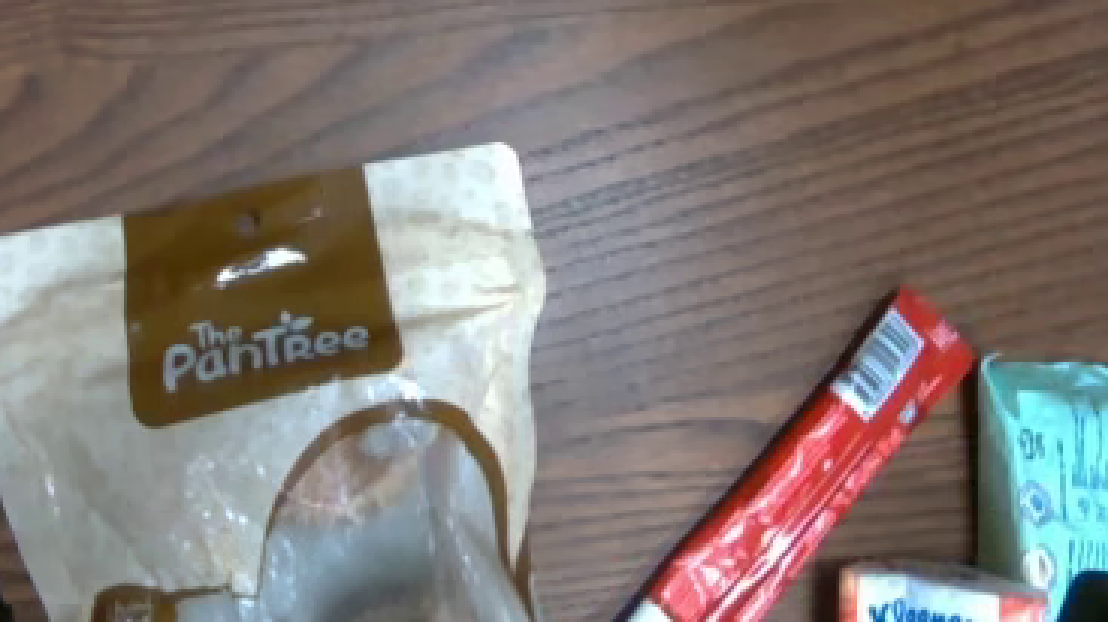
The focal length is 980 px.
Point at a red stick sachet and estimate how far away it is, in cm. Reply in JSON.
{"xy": [726, 578], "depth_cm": 28.6}
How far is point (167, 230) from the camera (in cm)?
27.5
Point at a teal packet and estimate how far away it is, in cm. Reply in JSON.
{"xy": [1094, 457], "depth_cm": 29.5}
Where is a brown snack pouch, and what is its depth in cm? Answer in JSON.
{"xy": [249, 372], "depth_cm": 25.4}
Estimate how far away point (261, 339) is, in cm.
25.9
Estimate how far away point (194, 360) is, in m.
0.26
